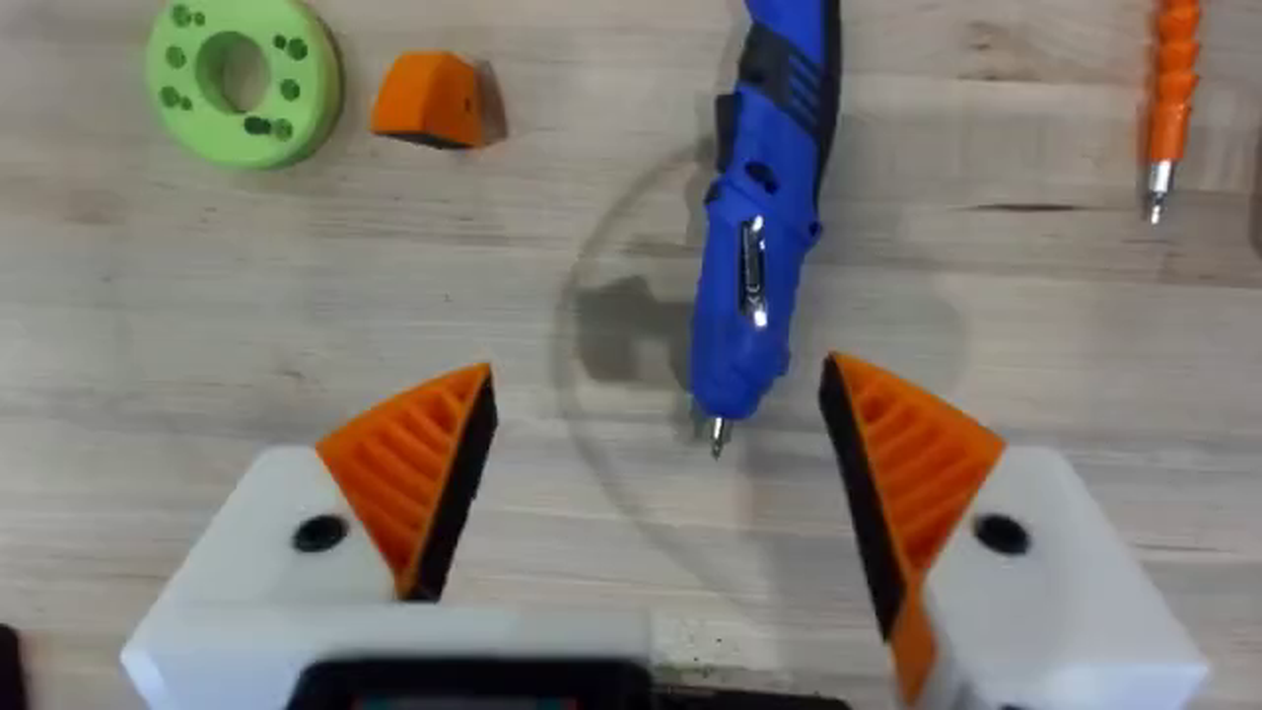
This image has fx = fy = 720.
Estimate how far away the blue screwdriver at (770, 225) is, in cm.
34.1
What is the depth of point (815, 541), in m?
0.39
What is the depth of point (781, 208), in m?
0.32
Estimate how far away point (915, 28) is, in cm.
34.1
